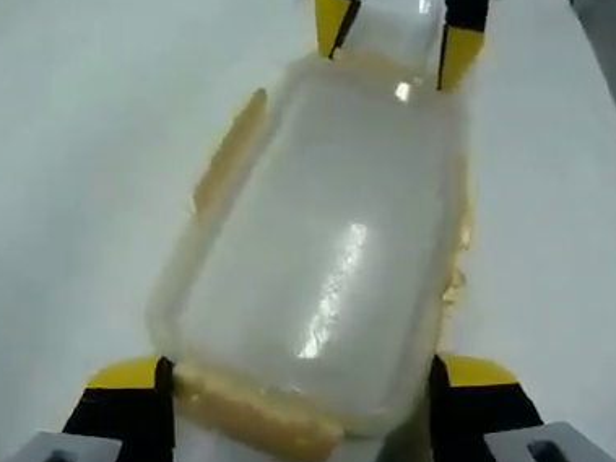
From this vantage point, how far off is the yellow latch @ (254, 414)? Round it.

~11 cm.

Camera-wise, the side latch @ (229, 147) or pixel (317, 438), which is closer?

Pixel (317, 438).

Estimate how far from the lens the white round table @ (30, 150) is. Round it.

~17 cm.

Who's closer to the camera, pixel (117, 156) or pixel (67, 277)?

Pixel (67, 277).

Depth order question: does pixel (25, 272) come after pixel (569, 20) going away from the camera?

No.

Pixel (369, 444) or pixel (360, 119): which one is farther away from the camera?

Pixel (360, 119).

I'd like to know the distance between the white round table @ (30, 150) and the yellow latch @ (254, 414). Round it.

~21 cm.

